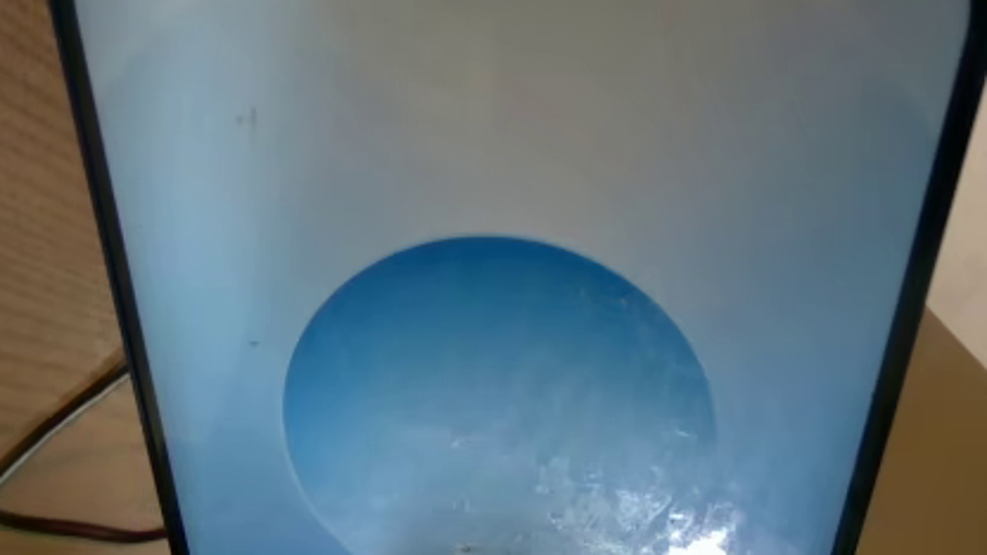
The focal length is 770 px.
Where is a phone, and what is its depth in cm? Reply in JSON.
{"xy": [520, 171], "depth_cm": 6.3}
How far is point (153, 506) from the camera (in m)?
0.363
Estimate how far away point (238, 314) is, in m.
0.069
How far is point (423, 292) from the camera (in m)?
0.068
